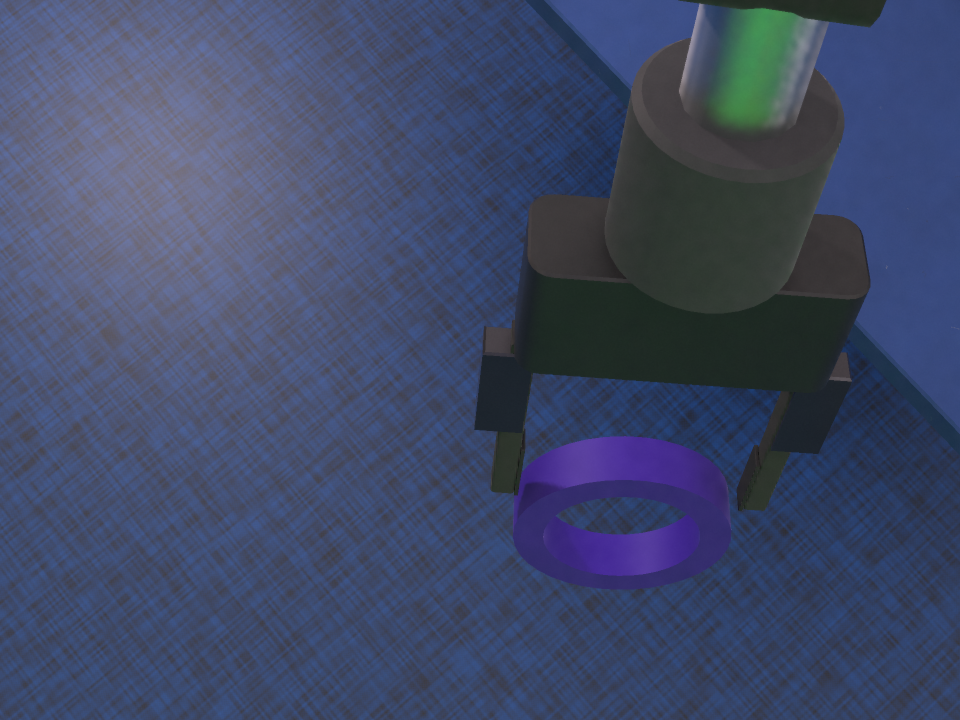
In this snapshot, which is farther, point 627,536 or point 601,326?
point 627,536

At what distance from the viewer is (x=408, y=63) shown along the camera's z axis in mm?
1640

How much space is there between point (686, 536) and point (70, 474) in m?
0.986

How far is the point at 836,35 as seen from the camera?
0.955m

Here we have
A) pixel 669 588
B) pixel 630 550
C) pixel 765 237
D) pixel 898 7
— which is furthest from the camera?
pixel 669 588

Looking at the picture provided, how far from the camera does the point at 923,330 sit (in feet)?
2.966

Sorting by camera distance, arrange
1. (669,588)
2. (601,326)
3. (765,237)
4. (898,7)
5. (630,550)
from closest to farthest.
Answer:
(765,237), (601,326), (630,550), (898,7), (669,588)

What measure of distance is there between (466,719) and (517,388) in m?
0.935

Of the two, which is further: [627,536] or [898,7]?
[898,7]

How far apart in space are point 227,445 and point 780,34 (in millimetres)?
1180

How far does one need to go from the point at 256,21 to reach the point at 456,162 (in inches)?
11.63

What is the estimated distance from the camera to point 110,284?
157.6 cm

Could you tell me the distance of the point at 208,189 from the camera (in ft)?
5.259

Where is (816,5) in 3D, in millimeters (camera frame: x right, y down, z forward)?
(98, -103, 408)

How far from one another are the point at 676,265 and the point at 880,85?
520 millimetres

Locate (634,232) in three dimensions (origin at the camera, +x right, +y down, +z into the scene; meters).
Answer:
(0.054, -0.045, 0.495)

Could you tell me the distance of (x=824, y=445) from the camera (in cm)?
152.6

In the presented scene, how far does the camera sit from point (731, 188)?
455 millimetres

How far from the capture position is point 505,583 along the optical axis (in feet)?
4.895

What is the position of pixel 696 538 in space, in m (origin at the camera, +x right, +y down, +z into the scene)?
(0.106, 0.088, 0.691)

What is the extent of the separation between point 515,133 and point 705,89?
117.9 cm

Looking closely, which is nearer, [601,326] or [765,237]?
[765,237]

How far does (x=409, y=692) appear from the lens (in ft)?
4.806
